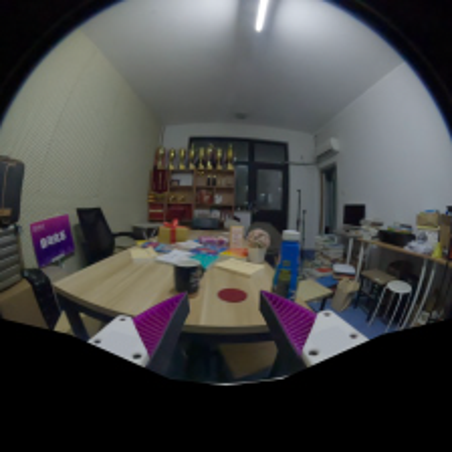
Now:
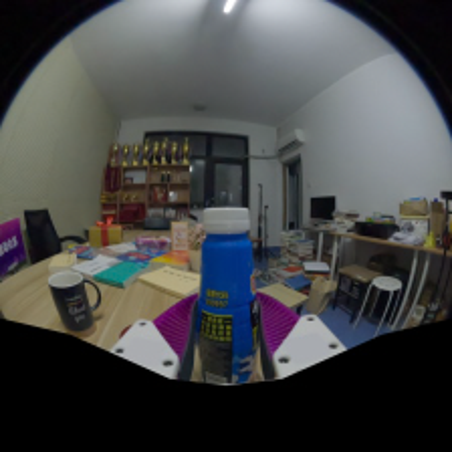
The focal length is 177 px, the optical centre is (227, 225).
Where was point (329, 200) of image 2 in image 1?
[360, 208]
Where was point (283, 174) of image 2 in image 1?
[320, 180]
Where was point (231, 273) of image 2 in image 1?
[287, 253]
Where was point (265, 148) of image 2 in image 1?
[303, 154]
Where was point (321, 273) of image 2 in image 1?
[348, 275]
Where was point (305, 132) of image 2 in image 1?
[340, 140]
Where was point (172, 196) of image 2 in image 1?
[217, 199]
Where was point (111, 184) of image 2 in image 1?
[159, 185]
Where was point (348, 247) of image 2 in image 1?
[374, 252]
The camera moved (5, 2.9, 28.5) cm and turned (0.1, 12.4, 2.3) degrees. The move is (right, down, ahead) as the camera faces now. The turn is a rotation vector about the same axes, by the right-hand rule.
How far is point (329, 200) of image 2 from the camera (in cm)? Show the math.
Match in image 1: (360, 208)
Lens distortion: too large to triangulate
Estimated depth ≈ 229.5 cm
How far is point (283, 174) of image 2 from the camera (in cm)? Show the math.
Match in image 1: (320, 180)
Lens distortion: too large to triangulate
Estimated depth ≈ 386.6 cm
